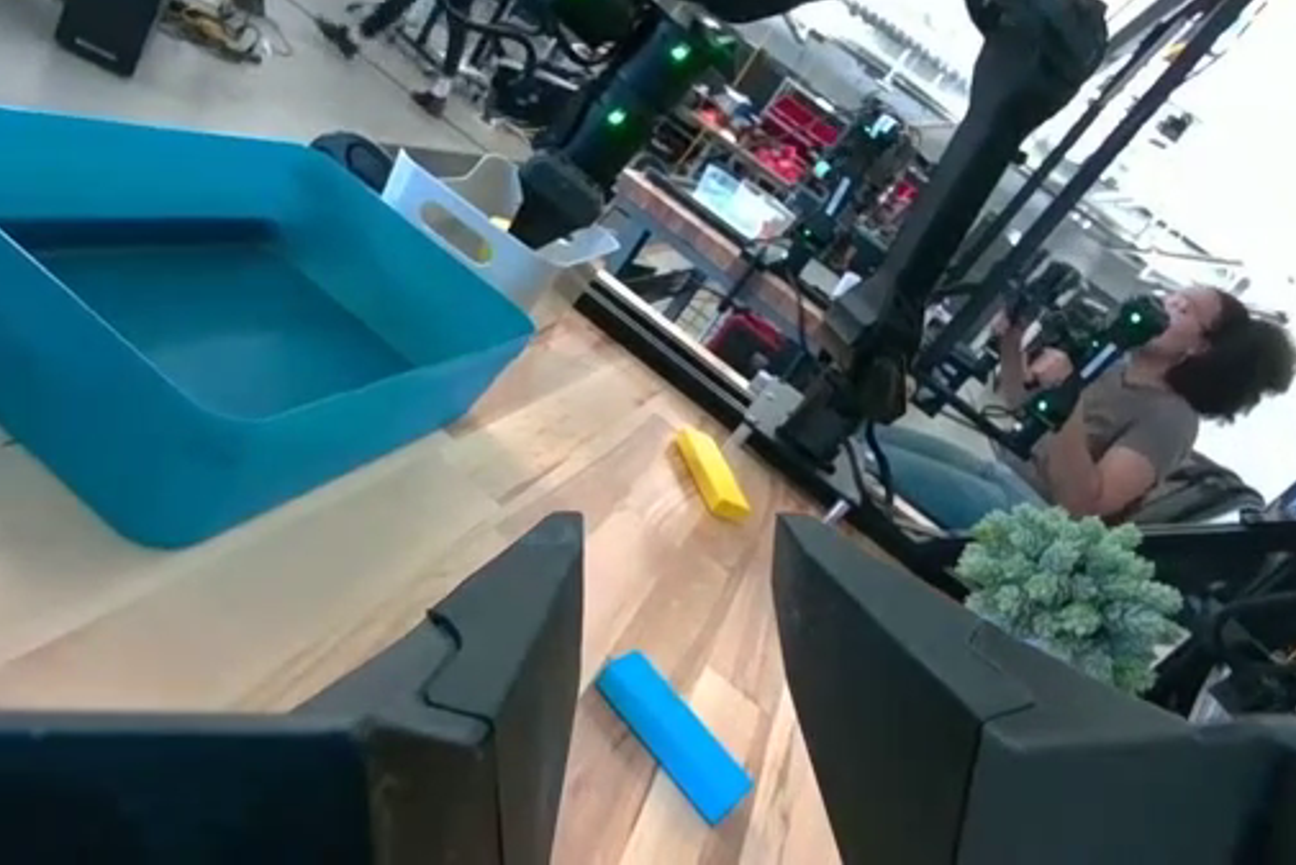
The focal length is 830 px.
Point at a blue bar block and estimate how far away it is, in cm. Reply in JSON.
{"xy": [717, 784], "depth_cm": 33.5}
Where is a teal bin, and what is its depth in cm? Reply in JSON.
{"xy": [227, 334], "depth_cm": 40.7}
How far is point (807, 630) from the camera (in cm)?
9.1
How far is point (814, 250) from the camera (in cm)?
196.8
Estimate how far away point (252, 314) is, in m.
0.435
